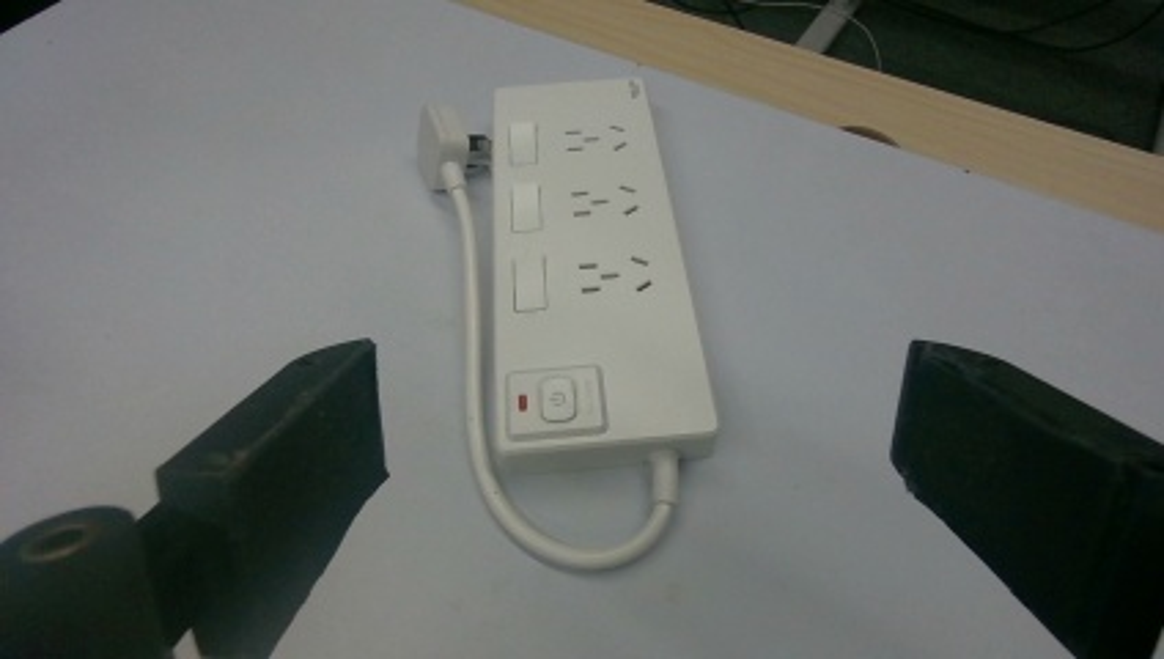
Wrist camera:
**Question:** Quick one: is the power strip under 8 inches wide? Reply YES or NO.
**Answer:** YES

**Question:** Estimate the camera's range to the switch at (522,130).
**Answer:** Approximately 12.3 inches

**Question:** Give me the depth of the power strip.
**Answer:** Approximately 9.1 inches

